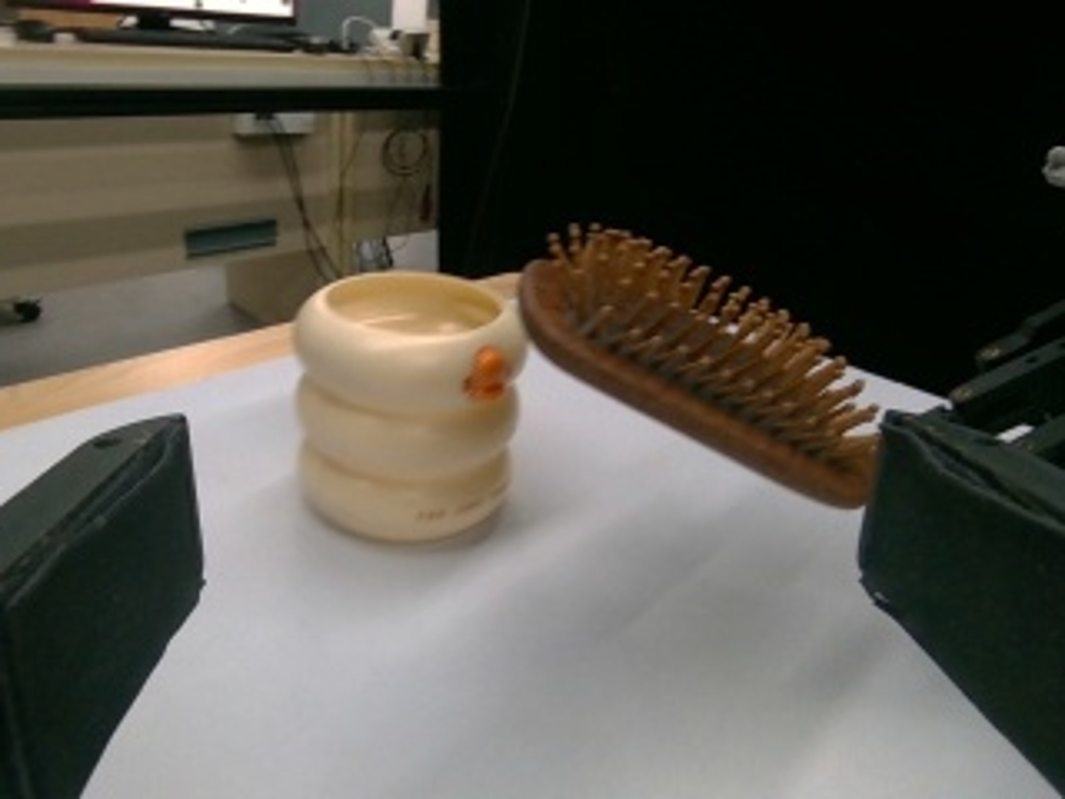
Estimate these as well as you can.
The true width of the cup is 10 cm.
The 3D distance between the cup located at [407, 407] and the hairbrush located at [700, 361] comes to 12 cm.
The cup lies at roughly 29 cm from the camera.
